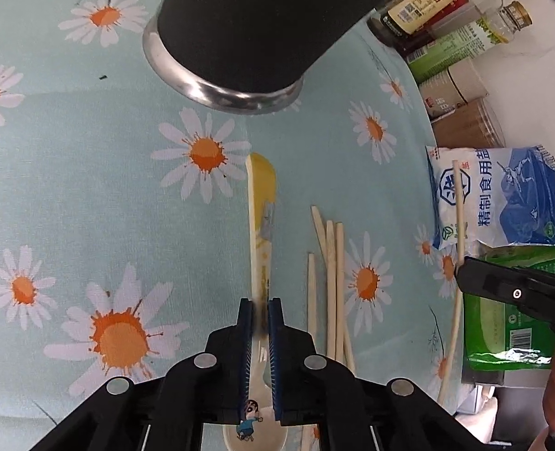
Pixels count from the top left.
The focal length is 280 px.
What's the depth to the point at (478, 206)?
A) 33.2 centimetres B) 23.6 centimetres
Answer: B
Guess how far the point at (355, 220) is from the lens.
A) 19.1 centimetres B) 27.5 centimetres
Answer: A
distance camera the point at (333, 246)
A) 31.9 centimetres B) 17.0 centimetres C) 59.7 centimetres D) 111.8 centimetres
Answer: B
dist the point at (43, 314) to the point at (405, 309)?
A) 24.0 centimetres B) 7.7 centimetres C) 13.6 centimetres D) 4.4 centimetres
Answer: A
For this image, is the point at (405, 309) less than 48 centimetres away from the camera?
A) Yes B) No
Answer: A
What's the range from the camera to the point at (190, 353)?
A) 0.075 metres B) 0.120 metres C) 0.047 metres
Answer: B
